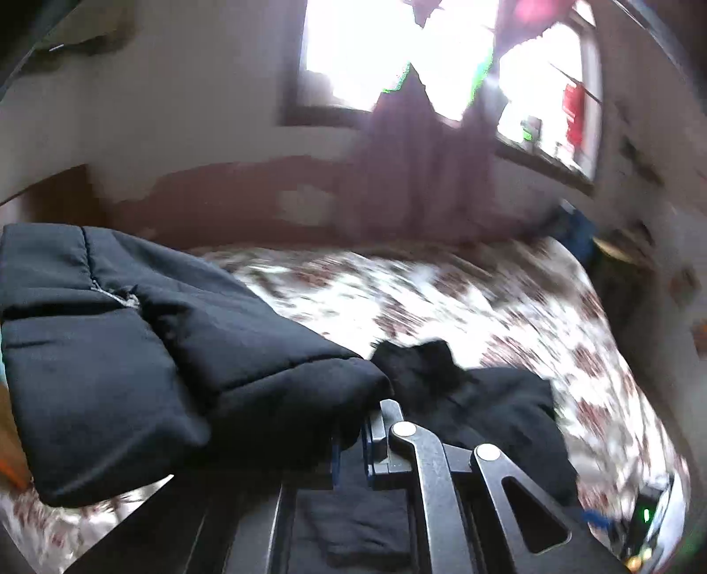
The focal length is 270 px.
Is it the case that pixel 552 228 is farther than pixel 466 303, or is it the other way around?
pixel 552 228

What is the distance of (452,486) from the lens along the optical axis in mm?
52

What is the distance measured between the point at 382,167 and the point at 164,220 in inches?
34.58

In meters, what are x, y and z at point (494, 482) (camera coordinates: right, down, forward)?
(0.037, 0.044, 0.051)

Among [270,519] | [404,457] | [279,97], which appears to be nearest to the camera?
[270,519]

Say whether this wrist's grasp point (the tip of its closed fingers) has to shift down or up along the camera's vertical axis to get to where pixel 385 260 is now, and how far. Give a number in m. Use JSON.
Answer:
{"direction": "up", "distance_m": 0.180}

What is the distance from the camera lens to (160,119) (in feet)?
2.101

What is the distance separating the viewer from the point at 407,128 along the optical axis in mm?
785

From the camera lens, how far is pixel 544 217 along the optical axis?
42.26 inches

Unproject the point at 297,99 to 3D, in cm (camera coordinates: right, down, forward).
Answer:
(-18.0, -72.1, 72.8)

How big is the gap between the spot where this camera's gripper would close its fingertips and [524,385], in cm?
43.0

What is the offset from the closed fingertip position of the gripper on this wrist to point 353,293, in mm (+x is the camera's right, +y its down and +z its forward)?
(11, -73, 620)

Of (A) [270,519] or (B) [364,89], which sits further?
(B) [364,89]

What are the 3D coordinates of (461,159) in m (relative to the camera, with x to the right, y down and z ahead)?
(0.426, -0.563, 0.865)

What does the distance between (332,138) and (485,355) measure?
33.02 inches

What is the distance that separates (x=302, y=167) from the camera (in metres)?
0.877

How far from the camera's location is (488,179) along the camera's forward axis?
0.893 m

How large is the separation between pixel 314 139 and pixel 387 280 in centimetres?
56.5

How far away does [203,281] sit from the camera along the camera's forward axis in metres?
0.127

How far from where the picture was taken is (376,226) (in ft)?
3.292

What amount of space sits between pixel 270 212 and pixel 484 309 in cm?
80.8

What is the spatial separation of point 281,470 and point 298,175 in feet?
3.259

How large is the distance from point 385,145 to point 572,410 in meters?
0.944

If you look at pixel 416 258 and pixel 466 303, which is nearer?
pixel 466 303

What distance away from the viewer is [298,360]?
0.269ft

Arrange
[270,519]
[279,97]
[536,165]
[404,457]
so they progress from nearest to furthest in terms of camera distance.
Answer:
[270,519], [404,457], [279,97], [536,165]

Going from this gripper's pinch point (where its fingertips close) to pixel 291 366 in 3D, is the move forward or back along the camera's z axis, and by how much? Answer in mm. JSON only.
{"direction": "back", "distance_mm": 50}
